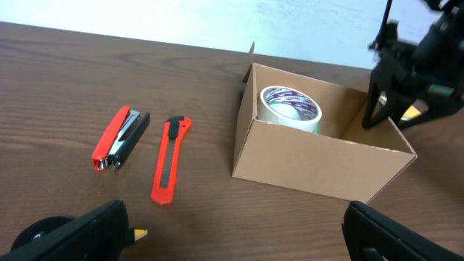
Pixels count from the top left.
> Could you work out how far sideways the hand has to go to line up with the roll at x=287, y=108? (in inches)
2.9 in right
> How far to the left or right of where the gripper is pointing is the red utility knife at x=177, y=124? (in inches)
3.2 in left
> How deep is the red utility knife at x=177, y=124 relative to the fingertips, in the gripper's pointing direction? (in inches)
about 9.4 in
